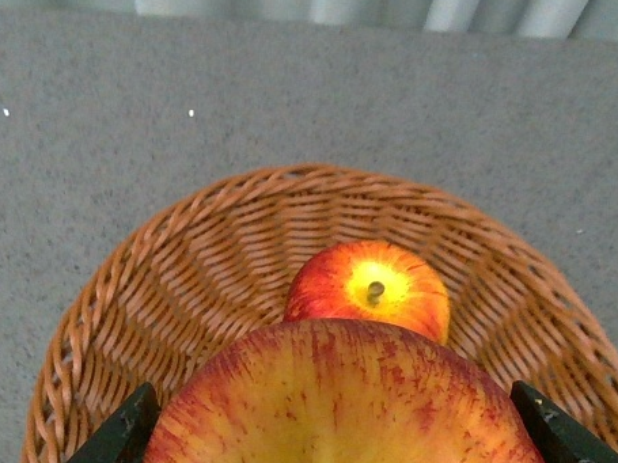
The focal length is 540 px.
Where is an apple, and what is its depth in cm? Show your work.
Pixel: (363, 280)
Edges: (297, 275), (447, 297)
Size in the image = √((447 − 297)² + (297 − 275)²) = 152 px
True size ≈ 6.3 cm
Depth = focal length × true size / size in the image = 540 × 6.3 / 152 = 22.4 cm
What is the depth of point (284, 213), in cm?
27.4
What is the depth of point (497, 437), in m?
0.073
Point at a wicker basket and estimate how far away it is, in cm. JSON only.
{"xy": [203, 276], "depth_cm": 27.1}
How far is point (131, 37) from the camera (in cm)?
41.8
